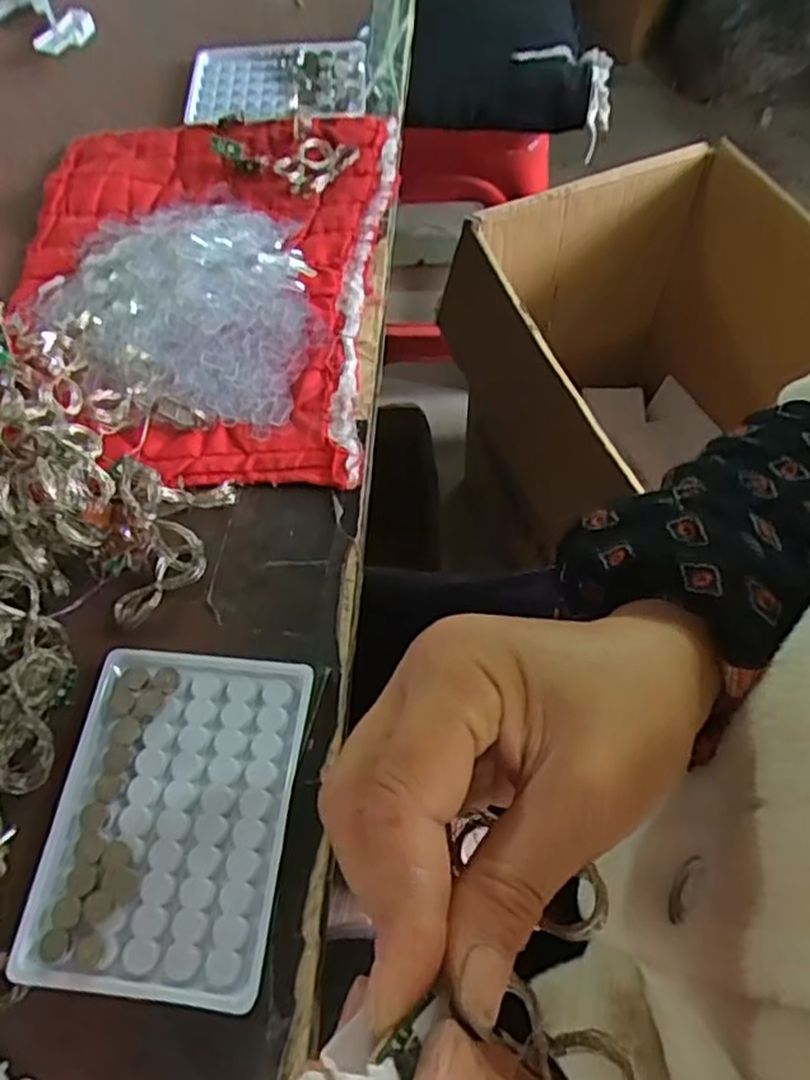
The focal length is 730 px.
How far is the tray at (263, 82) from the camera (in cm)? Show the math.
Opposite edges: (188, 88), (366, 77)
Actual size ≈ 13.3 cm
Size in the image = √((366 - 188)² + (88 - 77)²) = 178 px
Distance = focal length × actual size / size in the image = 730 × 13.3 / 178 = 54.5 cm
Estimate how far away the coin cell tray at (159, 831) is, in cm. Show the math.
Opposite edges: (189, 655), (129, 999)
Actual size ≈ 14.4 cm
Size in the image = √((189 - 129)² + (999 - 655)²) = 349 px
Distance = focal length × actual size / size in the image = 730 × 14.4 / 349 = 30.1 cm
